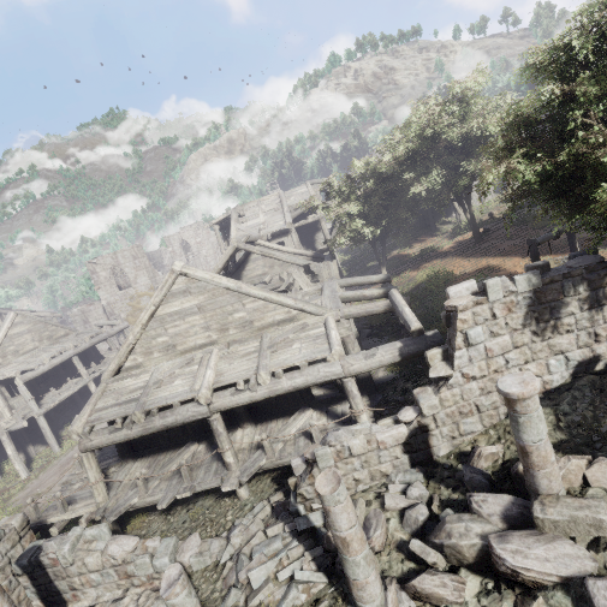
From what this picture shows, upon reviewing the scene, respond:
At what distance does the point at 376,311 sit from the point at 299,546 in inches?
287

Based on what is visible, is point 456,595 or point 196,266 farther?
point 196,266

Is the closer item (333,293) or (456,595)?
(456,595)

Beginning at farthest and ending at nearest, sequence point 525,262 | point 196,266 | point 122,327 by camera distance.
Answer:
point 196,266 > point 122,327 > point 525,262

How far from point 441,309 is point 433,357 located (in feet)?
24.9

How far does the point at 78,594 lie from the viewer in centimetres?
1013

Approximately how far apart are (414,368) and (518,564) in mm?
7818

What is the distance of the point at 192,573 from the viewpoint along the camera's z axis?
9.92m

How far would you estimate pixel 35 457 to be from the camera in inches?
928

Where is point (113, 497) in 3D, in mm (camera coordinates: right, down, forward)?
(-6244, 6352, 12460)

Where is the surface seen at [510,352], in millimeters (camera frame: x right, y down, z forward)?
(4659, 1115, 8868)

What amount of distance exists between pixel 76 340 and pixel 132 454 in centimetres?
1824

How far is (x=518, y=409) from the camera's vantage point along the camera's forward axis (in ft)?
20.7

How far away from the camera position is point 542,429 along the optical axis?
20.7 ft

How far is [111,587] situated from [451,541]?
903cm

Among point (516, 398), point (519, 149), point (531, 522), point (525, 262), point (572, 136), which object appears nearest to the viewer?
point (516, 398)

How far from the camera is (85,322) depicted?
43928mm

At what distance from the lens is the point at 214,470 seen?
12014 mm

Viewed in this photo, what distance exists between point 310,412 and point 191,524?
16.5 ft

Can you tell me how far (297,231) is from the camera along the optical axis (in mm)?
34421

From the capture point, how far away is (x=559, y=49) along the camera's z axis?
8.46m

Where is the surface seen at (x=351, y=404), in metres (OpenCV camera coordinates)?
(1.39, 2.96, 11.33)

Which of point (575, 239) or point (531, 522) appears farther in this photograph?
point (575, 239)
